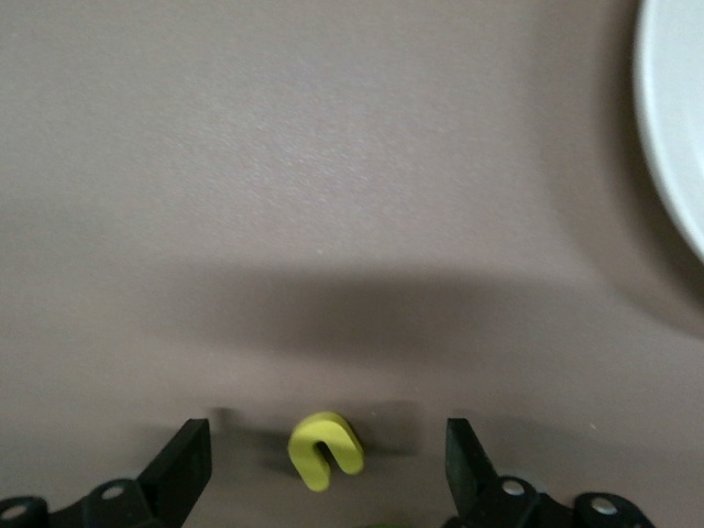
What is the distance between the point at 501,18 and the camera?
0.144 m

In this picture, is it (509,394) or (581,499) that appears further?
(509,394)

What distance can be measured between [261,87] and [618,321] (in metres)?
0.153

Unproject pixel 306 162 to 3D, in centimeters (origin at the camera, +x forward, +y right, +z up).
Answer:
(15.0, -1.7, 3.7)

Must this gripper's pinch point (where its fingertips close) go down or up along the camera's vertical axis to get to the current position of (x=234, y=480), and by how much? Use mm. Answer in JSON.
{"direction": "down", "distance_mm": 19}

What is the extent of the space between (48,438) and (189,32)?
159mm

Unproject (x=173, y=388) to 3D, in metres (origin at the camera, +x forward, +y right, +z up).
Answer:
(0.159, -0.068, -0.045)

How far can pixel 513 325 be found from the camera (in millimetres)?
155

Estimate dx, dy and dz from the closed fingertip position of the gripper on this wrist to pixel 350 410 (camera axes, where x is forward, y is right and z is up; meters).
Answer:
(-0.006, 0.008, 0.009)

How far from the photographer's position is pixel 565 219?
15.1cm

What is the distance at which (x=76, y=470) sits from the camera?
16.2 centimetres

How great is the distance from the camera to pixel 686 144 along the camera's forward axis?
0.133 meters

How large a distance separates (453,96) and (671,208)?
7.8 cm

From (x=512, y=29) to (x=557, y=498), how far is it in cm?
17.2

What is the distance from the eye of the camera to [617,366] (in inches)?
6.13

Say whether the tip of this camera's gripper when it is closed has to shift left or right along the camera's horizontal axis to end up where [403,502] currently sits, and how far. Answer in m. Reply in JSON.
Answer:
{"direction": "right", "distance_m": 0.029}

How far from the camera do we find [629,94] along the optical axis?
14.6 cm

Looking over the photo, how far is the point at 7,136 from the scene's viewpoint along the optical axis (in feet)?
0.494

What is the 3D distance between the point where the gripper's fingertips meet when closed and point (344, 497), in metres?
0.026

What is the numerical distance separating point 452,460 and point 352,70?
0.135m

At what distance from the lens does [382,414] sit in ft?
0.520

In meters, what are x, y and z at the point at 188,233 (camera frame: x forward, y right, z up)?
(0.153, -0.060, 0.013)

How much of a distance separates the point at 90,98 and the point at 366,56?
0.098 meters

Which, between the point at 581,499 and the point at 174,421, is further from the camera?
the point at 174,421
